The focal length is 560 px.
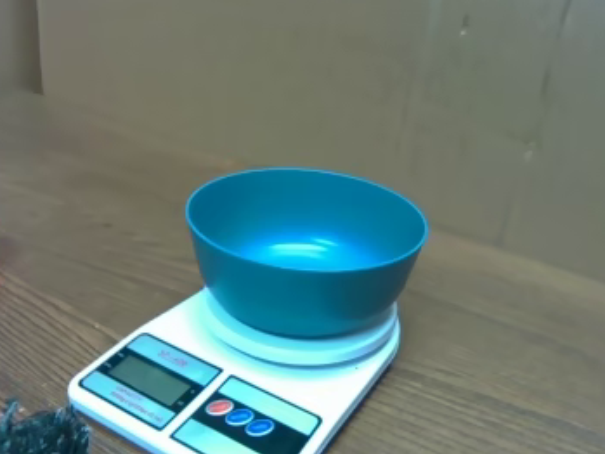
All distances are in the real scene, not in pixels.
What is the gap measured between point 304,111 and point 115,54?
1.127 ft

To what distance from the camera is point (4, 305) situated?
1.453ft

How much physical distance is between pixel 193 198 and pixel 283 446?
0.585 feet

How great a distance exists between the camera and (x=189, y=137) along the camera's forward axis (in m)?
0.84

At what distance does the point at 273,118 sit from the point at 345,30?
0.15 metres

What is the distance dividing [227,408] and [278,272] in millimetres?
86

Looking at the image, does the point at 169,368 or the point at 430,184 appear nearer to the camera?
the point at 169,368

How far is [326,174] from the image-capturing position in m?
0.47

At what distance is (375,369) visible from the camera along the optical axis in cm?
37.0

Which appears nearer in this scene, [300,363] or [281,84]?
[300,363]

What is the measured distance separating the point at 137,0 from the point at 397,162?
0.45 m

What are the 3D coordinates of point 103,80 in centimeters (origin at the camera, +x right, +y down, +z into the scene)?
(-30.6, -22.7, 91.2)

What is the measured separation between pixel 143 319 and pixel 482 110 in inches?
15.84

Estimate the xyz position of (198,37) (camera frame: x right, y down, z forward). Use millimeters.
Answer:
(-138, -257, 782)

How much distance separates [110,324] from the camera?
0.43 metres

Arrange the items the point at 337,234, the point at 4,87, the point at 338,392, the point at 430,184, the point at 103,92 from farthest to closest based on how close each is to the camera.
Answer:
the point at 4,87
the point at 103,92
the point at 430,184
the point at 337,234
the point at 338,392

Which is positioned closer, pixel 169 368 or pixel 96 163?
pixel 169 368

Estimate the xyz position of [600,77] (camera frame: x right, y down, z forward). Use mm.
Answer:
(290, -146, 520)

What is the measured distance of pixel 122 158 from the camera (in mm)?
758

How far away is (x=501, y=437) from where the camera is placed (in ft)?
1.15

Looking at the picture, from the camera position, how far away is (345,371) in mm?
364

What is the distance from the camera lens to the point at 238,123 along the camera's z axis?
786 millimetres

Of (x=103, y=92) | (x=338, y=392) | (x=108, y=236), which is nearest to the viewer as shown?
(x=338, y=392)
